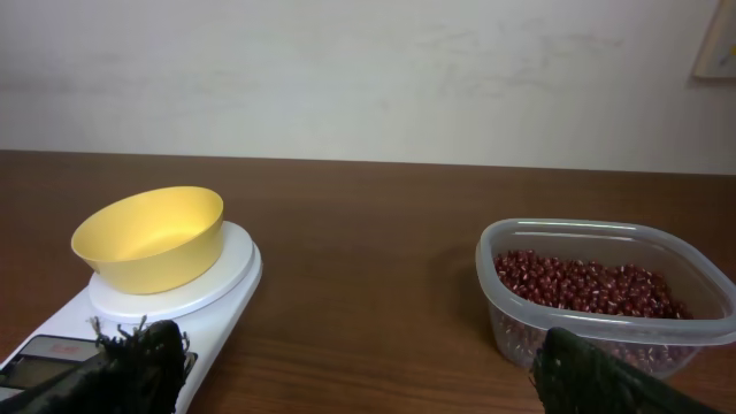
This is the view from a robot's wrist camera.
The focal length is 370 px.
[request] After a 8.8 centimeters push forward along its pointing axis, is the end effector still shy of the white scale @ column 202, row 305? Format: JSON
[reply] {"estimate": true}
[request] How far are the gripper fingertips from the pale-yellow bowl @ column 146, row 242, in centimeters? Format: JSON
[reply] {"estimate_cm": 34.1}
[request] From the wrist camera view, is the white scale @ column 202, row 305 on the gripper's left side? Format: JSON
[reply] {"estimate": true}
